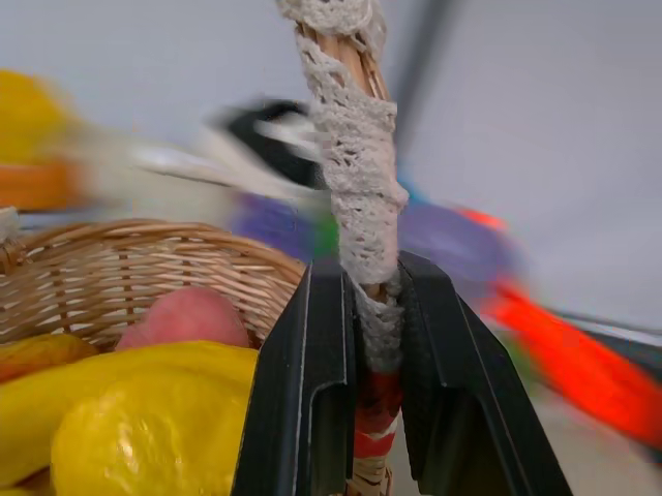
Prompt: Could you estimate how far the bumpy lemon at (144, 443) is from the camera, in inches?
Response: 4.5 in

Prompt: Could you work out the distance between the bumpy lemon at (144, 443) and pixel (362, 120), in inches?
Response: 4.2 in

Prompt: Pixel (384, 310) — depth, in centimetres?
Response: 7.1 cm

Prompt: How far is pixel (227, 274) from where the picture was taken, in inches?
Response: 9.9 in

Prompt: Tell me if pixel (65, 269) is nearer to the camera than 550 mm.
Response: yes

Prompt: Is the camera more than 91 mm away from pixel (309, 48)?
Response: no

